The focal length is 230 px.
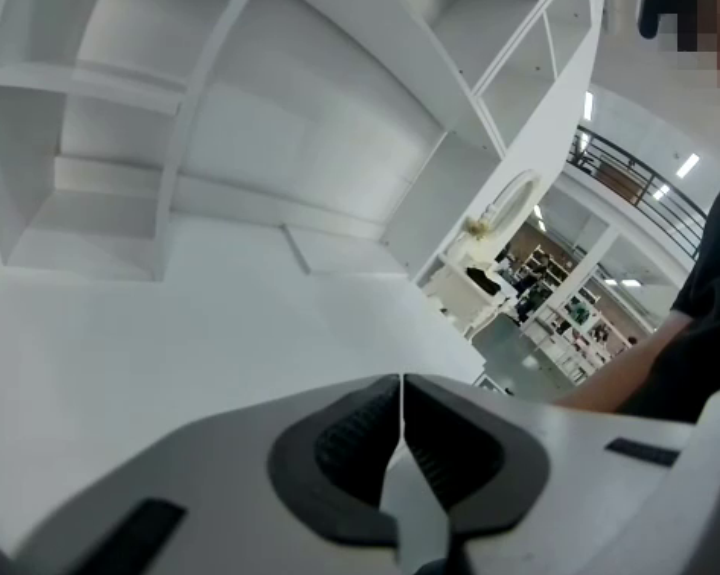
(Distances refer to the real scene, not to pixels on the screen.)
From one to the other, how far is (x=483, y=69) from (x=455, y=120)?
206mm

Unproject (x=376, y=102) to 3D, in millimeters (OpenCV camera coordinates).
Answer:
(28, -479, 490)

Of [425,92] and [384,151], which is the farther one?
[384,151]

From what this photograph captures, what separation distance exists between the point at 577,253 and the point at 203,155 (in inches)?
226.86

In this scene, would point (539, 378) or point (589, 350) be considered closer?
point (539, 378)

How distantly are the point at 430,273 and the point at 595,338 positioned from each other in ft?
14.236

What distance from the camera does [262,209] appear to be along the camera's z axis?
56.5 cm

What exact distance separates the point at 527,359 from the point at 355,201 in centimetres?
353.0

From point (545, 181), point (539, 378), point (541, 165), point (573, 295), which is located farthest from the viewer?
point (573, 295)

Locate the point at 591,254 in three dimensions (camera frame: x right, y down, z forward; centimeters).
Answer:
(359.7, -44.5, 250.8)

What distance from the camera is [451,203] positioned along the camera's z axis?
0.673m

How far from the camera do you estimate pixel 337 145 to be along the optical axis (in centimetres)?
53.9

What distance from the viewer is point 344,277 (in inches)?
23.94

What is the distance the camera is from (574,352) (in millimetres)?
2948

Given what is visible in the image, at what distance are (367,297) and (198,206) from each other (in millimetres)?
460

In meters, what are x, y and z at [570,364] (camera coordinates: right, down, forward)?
(3.813, 1.553, 3.149)

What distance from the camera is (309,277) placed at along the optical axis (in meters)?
0.532

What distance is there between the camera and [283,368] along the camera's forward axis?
337 mm

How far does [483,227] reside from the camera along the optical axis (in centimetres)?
119.5

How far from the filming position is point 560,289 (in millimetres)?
2897

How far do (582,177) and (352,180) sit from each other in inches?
166.80

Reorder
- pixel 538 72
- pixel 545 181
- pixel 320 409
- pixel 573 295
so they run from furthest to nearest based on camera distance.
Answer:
1. pixel 573 295
2. pixel 545 181
3. pixel 538 72
4. pixel 320 409

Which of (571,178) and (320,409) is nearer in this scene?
(320,409)
